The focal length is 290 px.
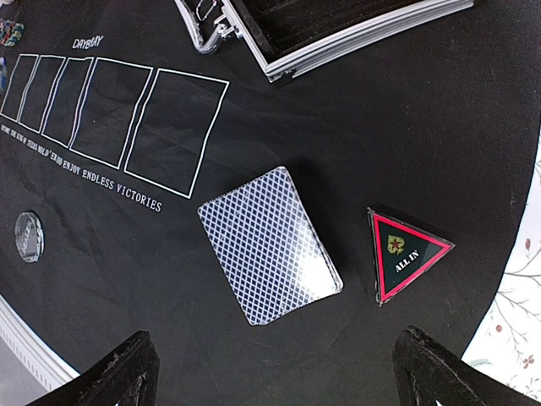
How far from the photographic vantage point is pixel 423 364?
7.4 centimetres

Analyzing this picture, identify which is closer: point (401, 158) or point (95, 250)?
point (401, 158)

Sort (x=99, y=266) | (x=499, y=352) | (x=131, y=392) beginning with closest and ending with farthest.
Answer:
(x=131, y=392) → (x=499, y=352) → (x=99, y=266)

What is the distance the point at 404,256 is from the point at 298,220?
0.247 feet

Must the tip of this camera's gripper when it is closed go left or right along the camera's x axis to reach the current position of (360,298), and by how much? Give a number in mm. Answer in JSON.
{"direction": "right", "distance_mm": 61}

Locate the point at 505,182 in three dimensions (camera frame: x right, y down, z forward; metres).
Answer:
(0.173, -0.014, 0.165)

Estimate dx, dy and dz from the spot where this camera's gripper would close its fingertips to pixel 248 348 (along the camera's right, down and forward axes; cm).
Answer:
(-2.0, 6.2, 11.3)

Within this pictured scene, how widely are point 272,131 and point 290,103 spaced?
24 millimetres

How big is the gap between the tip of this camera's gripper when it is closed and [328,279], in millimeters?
86

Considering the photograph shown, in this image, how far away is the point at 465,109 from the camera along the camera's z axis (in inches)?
6.73

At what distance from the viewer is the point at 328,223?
19.3 cm

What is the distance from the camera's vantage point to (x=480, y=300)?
0.170m

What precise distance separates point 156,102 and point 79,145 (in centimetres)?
9.9

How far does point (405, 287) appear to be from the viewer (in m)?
0.183

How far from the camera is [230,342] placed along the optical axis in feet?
0.688

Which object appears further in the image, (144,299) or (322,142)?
(144,299)

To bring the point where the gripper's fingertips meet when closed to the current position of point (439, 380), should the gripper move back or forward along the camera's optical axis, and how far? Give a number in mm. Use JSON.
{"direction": "back", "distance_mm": 30}

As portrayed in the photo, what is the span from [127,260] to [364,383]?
0.732 ft

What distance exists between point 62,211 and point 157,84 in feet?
0.538

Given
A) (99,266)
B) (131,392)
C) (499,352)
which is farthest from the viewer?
(99,266)

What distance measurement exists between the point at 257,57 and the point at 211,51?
0.055 m

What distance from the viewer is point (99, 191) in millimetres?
234

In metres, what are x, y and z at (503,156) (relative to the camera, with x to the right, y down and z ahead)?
(0.172, -0.034, 0.165)

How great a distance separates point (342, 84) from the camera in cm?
19.0

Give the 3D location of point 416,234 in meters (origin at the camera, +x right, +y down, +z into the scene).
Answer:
(0.094, 0.022, 0.172)

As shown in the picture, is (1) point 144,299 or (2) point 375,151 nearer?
(2) point 375,151

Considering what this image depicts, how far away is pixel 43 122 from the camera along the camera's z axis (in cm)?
25.5
